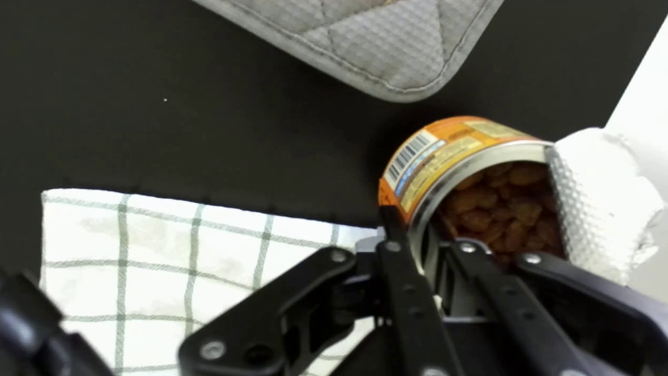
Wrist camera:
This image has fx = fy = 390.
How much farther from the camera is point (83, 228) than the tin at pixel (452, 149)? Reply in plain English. It's 5.6 cm deeper.
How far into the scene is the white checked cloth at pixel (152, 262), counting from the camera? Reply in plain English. Its depth is about 22.5 cm.
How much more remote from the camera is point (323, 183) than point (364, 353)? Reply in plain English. My estimate is 14.5 cm.
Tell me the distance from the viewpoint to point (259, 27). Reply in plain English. The camera is 18.6 cm from point (259, 27).
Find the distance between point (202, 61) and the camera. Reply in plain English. Close to 19.5 cm.
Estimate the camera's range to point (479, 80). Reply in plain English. Close to 21.3 cm.
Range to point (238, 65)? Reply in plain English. 19.8 cm, roughly.
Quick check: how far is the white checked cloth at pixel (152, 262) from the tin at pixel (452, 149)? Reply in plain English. Just about 17.8 cm.
